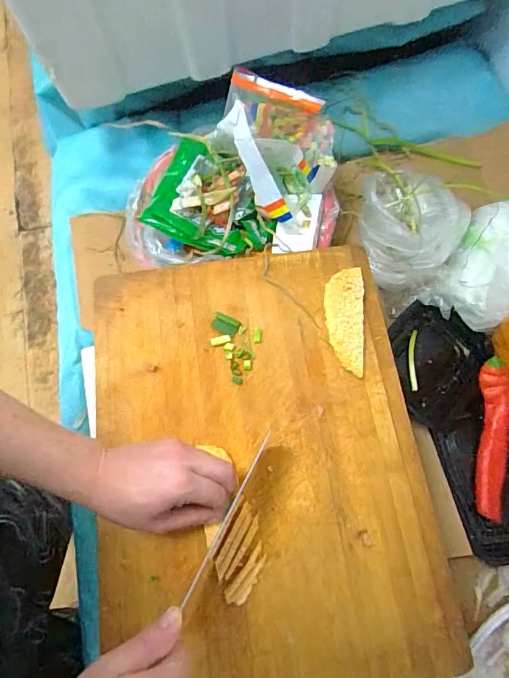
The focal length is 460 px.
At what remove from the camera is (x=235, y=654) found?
16.82 inches

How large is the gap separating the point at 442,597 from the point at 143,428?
13.45 inches

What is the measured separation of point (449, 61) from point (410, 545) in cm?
81.0

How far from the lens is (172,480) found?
399 mm

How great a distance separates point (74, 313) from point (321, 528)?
0.48 m

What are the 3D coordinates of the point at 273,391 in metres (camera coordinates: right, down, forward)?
(0.022, 0.059, 0.514)

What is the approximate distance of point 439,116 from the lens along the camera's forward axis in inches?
31.50

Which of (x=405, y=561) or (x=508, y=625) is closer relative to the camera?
(x=405, y=561)

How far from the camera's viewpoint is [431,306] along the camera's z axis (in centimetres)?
67.1

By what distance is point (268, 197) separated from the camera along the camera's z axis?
612mm

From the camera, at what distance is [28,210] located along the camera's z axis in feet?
5.51

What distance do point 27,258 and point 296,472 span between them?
4.845ft

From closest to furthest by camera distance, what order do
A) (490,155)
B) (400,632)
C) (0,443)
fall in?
(0,443), (400,632), (490,155)

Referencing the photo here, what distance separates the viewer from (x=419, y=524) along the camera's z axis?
463 mm

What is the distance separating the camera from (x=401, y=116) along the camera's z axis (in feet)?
2.65

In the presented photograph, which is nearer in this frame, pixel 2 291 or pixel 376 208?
pixel 376 208

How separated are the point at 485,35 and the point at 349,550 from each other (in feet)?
2.82

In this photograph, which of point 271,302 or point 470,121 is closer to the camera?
point 271,302

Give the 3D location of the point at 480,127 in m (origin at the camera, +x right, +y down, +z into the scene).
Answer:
(0.394, -0.371, 0.788)

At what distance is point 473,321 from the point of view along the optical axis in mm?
645

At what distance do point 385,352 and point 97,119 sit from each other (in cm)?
69.5

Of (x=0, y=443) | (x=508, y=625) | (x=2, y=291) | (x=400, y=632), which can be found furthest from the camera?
(x=2, y=291)

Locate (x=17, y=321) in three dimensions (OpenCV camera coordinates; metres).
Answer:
(-0.794, -0.061, 1.523)
